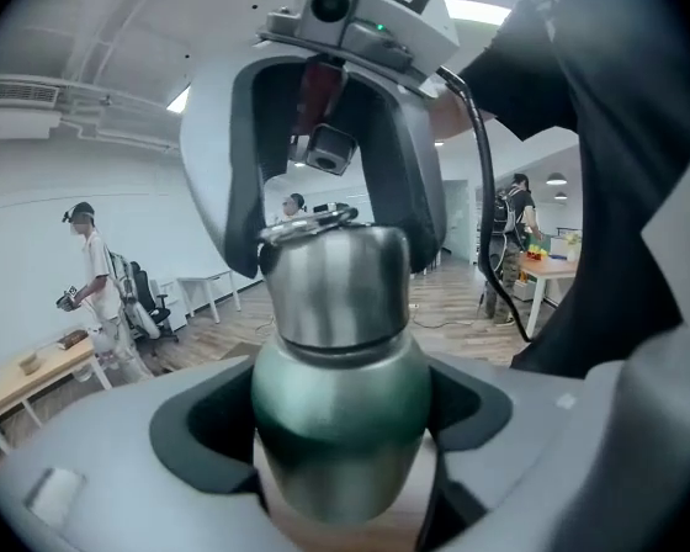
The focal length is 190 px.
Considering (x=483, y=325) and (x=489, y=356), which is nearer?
(x=489, y=356)

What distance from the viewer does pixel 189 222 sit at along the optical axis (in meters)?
2.737

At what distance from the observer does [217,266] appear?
135.87 inches

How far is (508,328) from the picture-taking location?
69.50 inches

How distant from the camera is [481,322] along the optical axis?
2.013 meters

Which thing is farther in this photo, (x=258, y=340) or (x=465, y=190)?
(x=465, y=190)

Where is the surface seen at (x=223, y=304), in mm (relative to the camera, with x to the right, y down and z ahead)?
(-2437, 602, 3332)

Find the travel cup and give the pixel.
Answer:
[339,386]

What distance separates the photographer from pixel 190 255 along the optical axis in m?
2.819

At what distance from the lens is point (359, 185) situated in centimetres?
506.3

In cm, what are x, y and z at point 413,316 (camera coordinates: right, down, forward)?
(93.9, 55.6, 245.3)

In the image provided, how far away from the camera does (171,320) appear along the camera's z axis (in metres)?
2.215

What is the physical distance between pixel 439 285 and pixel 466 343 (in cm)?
191.4

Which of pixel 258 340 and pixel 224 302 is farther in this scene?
pixel 224 302

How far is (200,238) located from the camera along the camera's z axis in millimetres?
3007

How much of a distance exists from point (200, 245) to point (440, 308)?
4.343 meters

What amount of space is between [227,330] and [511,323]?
3797 mm

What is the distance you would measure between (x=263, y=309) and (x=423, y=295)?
2820 millimetres
